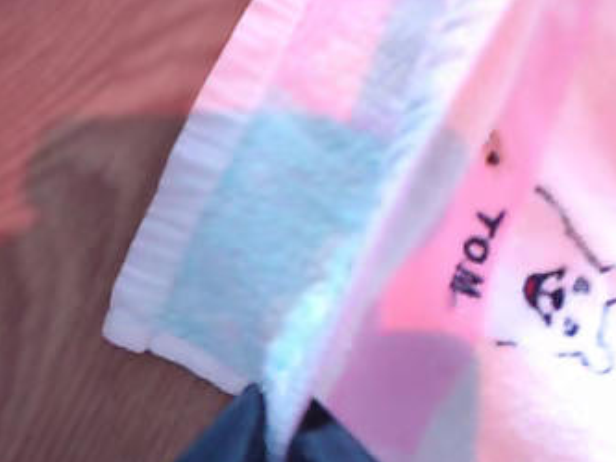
(1) please estimate depth for point (37, 272)
I need it in metres. Digits only.
Solution: 0.215
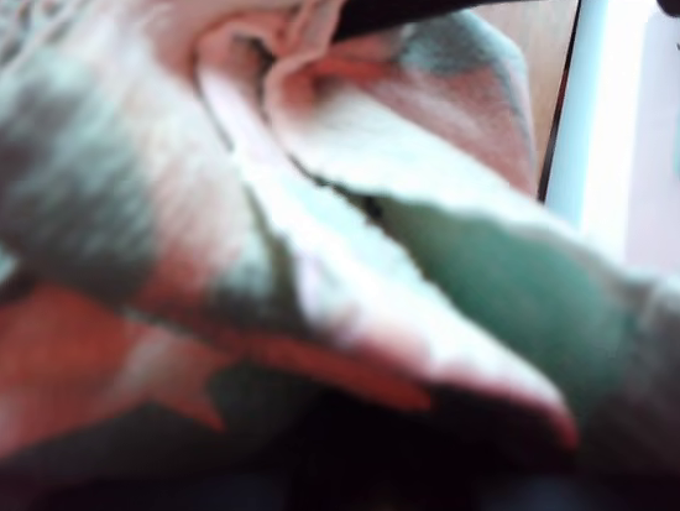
(2) please estimate depth for point (639, 194)
I need it in metres. Digits only.
Solution: 0.243
